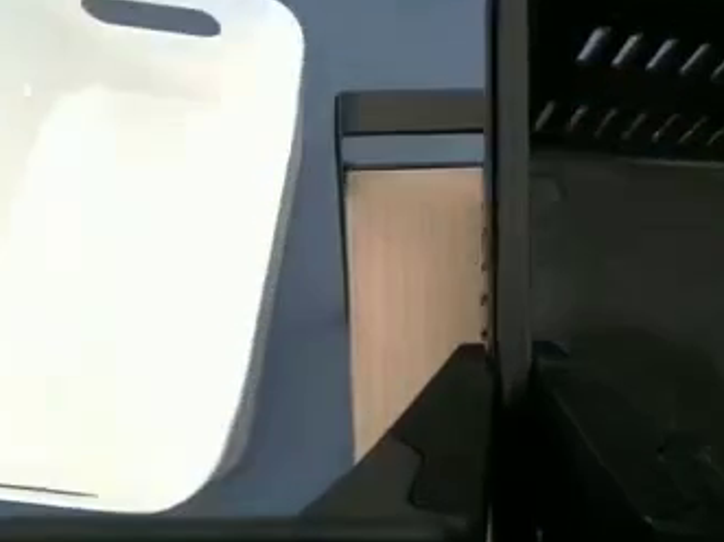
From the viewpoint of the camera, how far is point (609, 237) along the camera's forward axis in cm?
16.5

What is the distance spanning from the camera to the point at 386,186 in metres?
0.19

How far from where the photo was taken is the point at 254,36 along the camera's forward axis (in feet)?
1.00

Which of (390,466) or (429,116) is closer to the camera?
(390,466)

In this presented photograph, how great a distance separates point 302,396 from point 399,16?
0.21m

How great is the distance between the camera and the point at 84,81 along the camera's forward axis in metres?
0.35

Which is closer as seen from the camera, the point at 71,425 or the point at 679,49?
the point at 679,49

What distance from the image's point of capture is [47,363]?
328 millimetres

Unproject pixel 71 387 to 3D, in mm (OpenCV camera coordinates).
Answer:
(-126, 51, 324)

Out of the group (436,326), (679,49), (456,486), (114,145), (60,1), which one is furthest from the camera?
(114,145)

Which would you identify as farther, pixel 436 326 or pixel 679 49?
pixel 436 326

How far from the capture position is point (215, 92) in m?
0.34

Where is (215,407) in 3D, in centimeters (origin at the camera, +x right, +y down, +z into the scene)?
(-6.3, 6.0, 32.1)

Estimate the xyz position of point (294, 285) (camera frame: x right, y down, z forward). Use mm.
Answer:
(-31, 6, 337)

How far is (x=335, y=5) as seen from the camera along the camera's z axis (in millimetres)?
387

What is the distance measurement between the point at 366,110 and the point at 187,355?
0.20 meters

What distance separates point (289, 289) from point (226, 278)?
3.0 centimetres

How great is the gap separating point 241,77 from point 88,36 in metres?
0.07

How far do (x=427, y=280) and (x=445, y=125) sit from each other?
0.04 meters

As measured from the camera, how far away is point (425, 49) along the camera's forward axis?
0.38 metres

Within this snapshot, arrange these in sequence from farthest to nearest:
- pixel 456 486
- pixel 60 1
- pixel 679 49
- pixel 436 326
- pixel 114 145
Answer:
pixel 114 145
pixel 60 1
pixel 436 326
pixel 679 49
pixel 456 486

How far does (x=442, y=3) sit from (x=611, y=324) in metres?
0.28

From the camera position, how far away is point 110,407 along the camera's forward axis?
322mm
